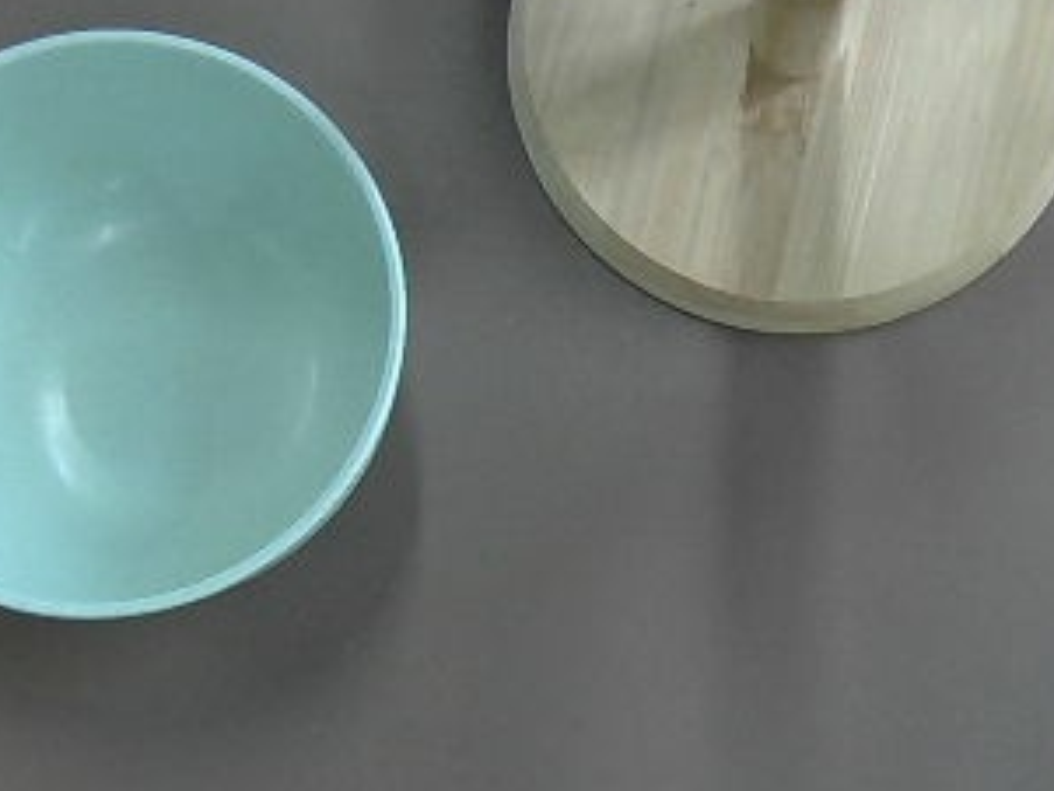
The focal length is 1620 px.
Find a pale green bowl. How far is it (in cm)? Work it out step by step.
Location: (106, 302)
Endpoints: (103, 33), (103, 614)
Apparent size = 614 - 33 = 581 px
Real size ≈ 13.2 cm
Distance = focal length × real size / apparent size = 1620 × 13.2 / 581 = 36.8 cm
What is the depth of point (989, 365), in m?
0.413
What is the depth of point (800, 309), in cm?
40.6
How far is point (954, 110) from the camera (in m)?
0.409
